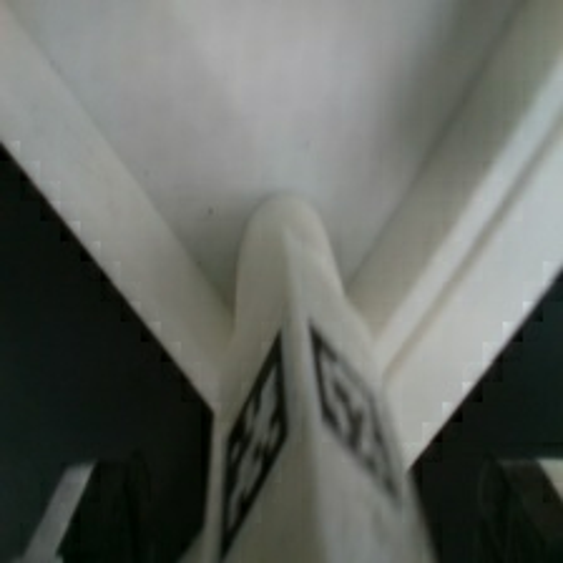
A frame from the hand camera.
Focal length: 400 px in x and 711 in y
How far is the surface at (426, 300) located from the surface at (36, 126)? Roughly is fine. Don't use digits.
Eleven centimetres
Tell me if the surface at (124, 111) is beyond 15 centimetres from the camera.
No
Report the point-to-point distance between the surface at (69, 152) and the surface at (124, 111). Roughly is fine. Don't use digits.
Two centimetres
